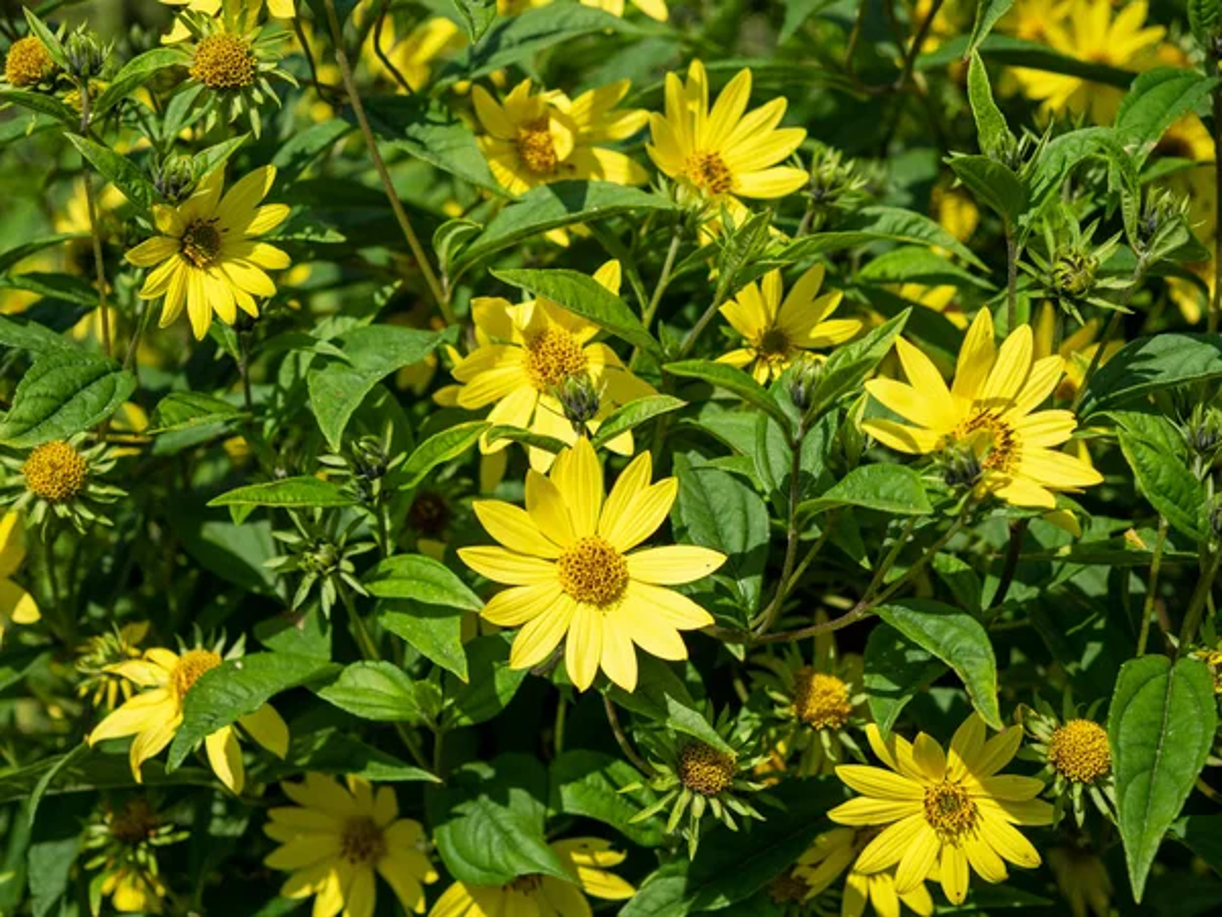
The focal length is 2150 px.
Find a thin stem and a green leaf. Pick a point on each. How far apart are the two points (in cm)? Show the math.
Thin stem: pixel (1151, 587), depth ≈ 64.8 cm
Green leaf: pixel (1157, 750), depth ≈ 60.1 cm
Difference across the image ≈ 4.4 cm
Depth difference = 64.8 - 60.1 = 4.7 cm
Total distance = sqrt(difference across the image^2 + depth difference^2) = sqrt(4.4^2 + 4.7^2) = 6.4 cm
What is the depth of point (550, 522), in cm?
63.5
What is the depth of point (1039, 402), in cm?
63.4
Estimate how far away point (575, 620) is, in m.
0.63
